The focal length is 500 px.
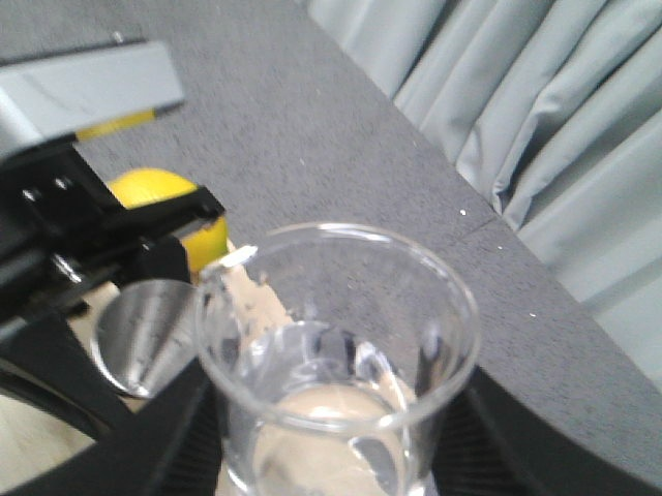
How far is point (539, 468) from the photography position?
0.067 meters

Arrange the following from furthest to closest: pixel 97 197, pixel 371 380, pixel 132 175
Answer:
pixel 132 175 > pixel 97 197 > pixel 371 380

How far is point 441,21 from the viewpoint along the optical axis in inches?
23.11

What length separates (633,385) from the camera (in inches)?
20.11

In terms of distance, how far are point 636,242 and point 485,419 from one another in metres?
0.519

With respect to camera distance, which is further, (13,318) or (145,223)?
(145,223)

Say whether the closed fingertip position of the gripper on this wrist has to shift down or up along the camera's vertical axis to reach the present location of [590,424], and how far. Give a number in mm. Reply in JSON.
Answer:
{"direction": "down", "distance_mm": 136}

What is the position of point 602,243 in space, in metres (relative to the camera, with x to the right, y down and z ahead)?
(0.281, 0.007, 0.538)

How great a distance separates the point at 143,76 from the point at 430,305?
126mm

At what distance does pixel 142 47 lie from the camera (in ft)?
0.556

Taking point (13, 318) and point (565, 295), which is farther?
point (565, 295)

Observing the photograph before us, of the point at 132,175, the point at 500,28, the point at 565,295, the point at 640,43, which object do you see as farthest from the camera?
the point at 565,295

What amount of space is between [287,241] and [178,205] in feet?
0.475

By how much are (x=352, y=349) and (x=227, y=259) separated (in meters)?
0.046

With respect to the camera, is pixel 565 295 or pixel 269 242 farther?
pixel 565 295

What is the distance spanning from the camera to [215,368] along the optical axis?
0.285 feet

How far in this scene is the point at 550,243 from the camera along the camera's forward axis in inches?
21.94

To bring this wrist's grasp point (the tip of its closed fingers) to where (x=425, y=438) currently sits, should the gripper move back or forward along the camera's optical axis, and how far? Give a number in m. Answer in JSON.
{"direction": "back", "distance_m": 0.025}

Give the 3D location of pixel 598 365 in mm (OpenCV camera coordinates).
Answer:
(261, 127, 507)

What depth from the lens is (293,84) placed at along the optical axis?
57.7 centimetres

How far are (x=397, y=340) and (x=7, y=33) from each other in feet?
1.600

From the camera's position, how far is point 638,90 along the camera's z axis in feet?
1.440

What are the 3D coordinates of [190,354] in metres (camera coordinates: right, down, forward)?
(-0.052, 0.043, 0.184)

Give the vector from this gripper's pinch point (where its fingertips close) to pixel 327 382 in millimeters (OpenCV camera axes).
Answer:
(-3, 6, 13)

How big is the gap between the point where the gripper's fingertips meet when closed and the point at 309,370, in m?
0.016

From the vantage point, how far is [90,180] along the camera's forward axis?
198mm

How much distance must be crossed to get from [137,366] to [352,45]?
1.891 ft
